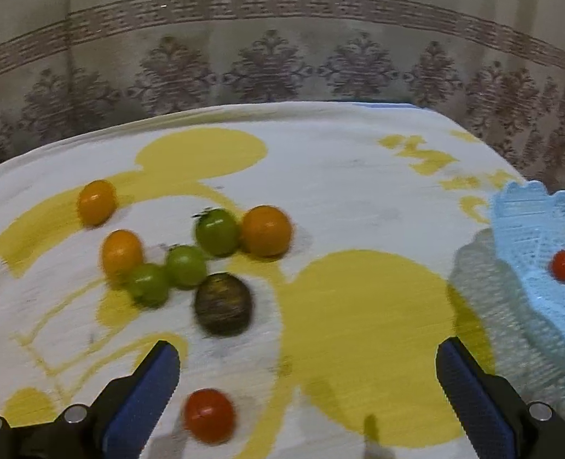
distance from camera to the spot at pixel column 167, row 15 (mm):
394
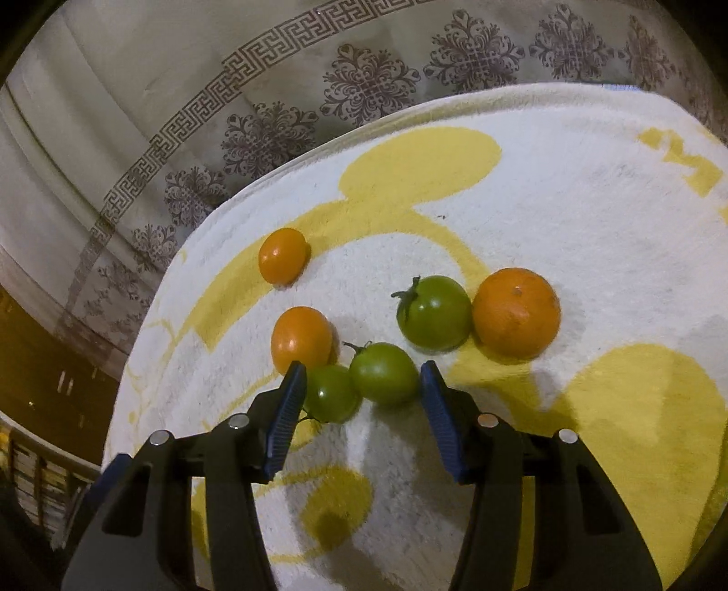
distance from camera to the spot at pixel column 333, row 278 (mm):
187
